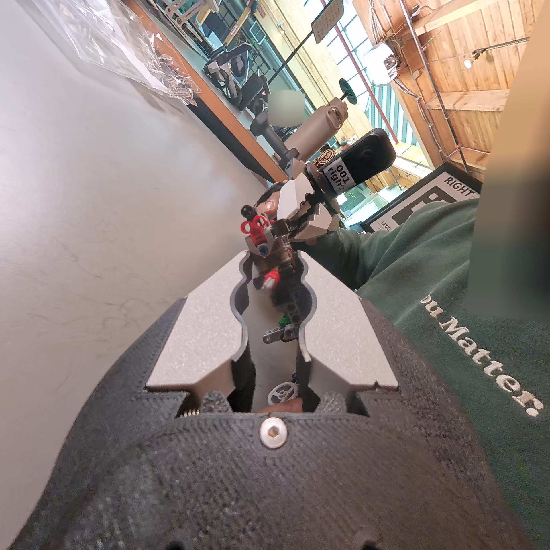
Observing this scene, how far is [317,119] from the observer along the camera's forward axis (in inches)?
26.64

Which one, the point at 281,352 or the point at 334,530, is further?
the point at 281,352

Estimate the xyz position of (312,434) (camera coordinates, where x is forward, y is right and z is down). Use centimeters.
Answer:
(5.0, 0.8, 3.4)

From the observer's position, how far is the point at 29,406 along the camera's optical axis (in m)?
0.09

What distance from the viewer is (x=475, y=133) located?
419.2 cm

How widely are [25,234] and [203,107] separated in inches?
22.74

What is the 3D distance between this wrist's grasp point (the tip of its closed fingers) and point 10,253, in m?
0.14

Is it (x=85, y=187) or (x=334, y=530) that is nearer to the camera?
(x=334, y=530)

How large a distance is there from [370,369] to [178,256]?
18.3 cm

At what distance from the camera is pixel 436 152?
4.99 metres

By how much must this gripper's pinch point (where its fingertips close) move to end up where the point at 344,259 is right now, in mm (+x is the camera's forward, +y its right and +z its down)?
(296, 136, -16)

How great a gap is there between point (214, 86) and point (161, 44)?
225 mm

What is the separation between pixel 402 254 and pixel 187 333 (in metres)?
0.38

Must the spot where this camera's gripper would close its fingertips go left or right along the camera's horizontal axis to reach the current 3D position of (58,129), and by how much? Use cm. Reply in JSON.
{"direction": "left", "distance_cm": 17.4}

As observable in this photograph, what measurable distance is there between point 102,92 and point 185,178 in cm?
12.9

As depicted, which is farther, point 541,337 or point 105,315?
point 541,337

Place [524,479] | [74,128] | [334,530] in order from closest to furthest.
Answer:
[334,530] → [524,479] → [74,128]

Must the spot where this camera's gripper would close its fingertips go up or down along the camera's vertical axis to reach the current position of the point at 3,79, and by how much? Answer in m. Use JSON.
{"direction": "up", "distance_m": 0.132}

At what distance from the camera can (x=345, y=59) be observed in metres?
4.95

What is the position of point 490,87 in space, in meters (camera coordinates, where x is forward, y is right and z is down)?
(3.380, 3.153, -2.750)

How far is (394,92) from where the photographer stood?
4434 mm

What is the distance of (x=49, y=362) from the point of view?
0.10 meters

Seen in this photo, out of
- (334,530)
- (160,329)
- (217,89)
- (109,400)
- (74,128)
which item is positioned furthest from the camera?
(217,89)

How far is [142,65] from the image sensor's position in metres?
0.37

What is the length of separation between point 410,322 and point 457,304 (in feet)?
0.17

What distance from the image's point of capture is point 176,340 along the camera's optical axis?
76mm

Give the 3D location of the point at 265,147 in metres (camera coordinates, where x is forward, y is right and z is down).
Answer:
(0.678, -0.027, -0.374)
